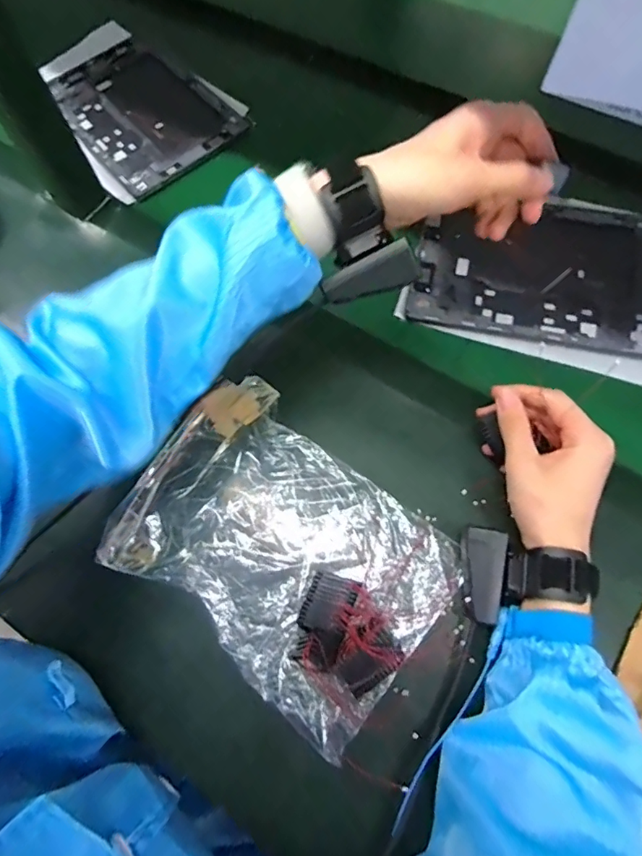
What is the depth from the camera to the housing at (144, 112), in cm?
61.3
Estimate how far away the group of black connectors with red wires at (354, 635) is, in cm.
36.9
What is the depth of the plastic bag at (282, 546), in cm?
40.6
